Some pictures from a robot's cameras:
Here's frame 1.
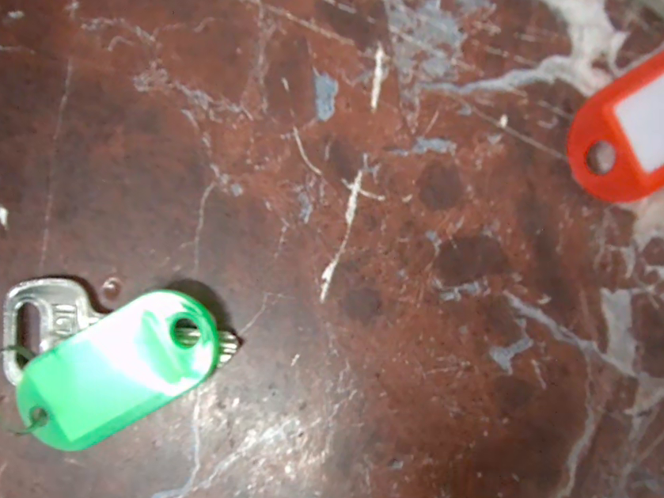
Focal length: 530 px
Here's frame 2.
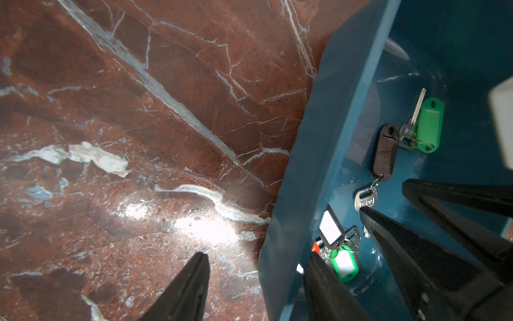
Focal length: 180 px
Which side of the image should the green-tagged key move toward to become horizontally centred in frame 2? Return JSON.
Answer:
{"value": "left"}
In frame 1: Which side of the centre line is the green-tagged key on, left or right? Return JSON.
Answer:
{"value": "left"}
